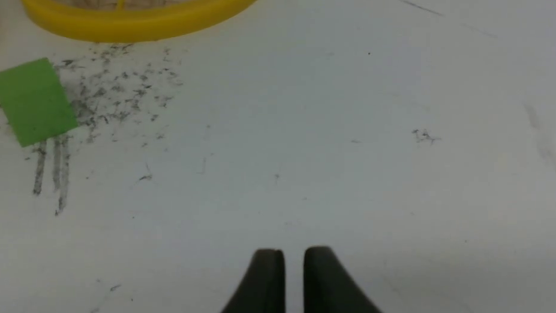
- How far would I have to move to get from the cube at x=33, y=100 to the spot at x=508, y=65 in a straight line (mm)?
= 270
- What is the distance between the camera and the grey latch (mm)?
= not visible
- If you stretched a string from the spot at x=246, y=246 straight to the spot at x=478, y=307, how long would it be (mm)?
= 98
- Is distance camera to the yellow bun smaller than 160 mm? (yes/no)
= not visible
